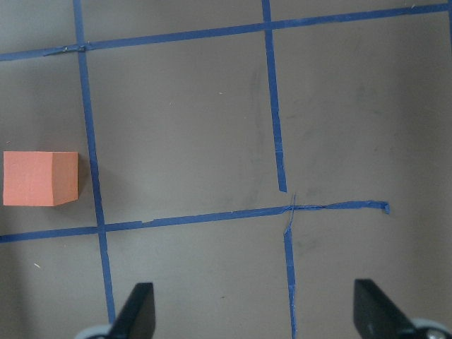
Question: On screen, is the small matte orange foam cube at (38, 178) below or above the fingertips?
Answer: above

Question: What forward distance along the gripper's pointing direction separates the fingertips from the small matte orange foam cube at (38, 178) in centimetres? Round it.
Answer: 21

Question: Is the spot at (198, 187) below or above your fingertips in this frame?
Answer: above

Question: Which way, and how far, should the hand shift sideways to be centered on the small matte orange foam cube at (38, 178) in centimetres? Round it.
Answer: 23 left

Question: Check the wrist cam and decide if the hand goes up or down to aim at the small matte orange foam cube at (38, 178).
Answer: up

